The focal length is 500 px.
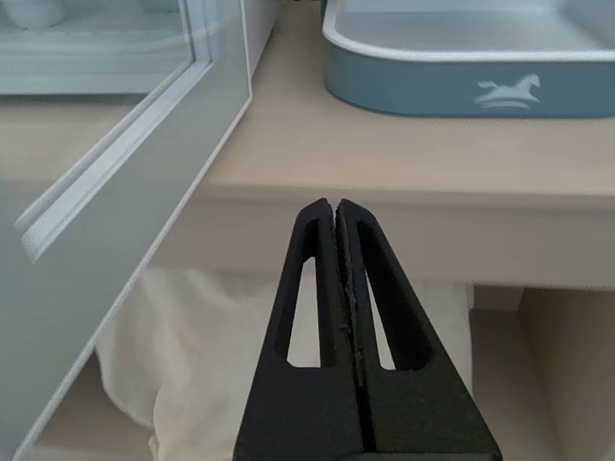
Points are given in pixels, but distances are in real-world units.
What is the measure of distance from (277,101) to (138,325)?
36.2cm

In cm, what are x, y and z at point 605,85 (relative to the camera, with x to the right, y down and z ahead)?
(26.7, -13.0, 45.4)

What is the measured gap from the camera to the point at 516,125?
46.5cm

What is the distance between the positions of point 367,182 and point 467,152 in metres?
0.099

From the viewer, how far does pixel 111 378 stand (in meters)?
0.719

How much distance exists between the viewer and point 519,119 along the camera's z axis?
47.3 cm

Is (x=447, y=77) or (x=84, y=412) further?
(x=84, y=412)

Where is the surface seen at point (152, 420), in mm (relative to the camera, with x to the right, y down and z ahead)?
(-235, 289, 745)

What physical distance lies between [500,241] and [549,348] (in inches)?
18.81

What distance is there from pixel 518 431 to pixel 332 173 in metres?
0.580

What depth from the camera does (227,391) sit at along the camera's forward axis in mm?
697

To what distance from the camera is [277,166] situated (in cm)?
41.7

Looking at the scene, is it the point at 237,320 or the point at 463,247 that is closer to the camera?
the point at 463,247

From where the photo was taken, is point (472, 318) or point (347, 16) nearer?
point (347, 16)

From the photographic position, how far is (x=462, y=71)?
1.475ft

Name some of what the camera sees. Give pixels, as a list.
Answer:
- open door [137,142]

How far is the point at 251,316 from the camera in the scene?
0.642 meters

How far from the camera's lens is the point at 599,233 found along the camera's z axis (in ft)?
1.328
